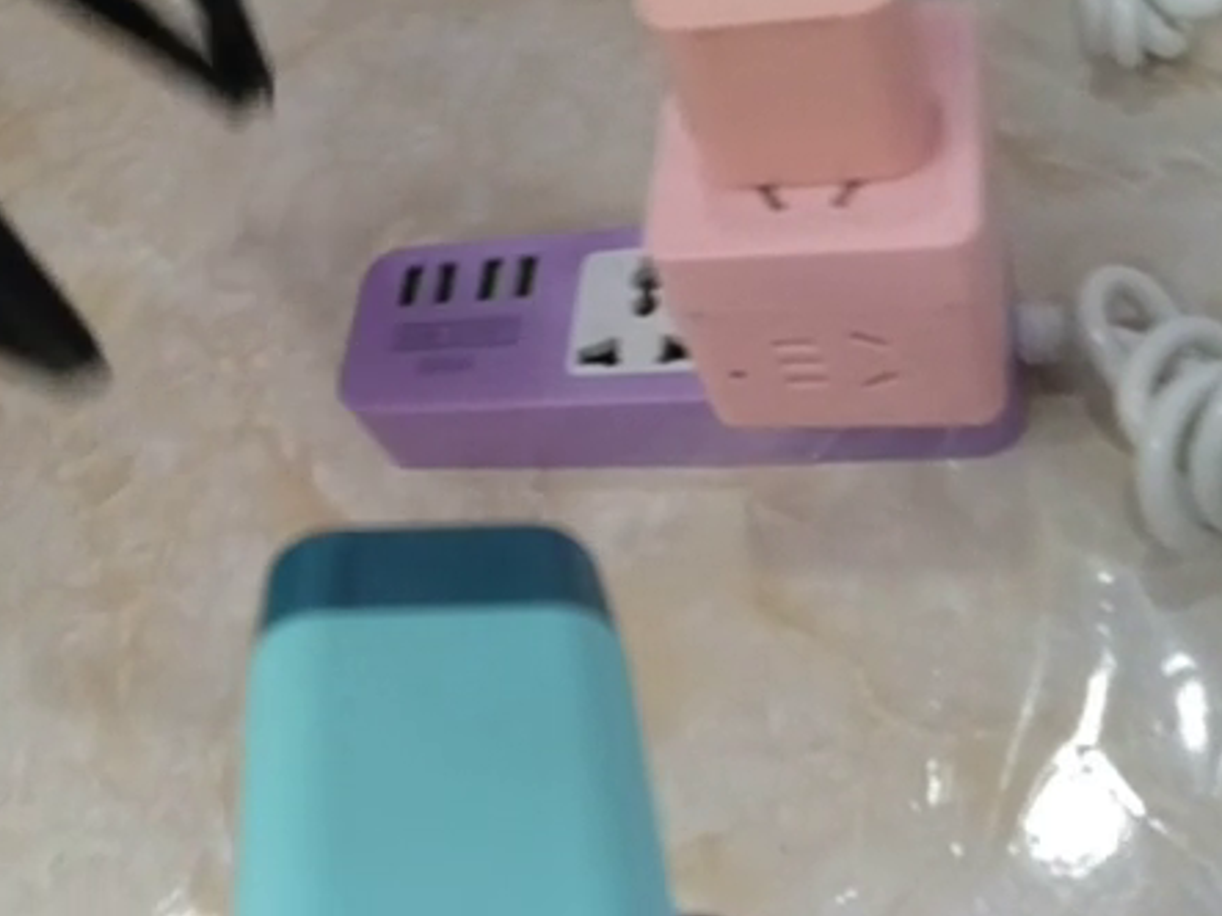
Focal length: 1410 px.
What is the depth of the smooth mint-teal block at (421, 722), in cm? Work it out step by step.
True size ~ 2.5 cm
Edges: (249, 722), (635, 722)
Size in pixels = 635 - 249 = 386 px
Distance = focal length * true size / size in pixels = 1410 * 2.5 / 386 = 9.1 cm
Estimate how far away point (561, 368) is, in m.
0.317
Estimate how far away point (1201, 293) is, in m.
0.293
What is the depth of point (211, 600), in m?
0.358
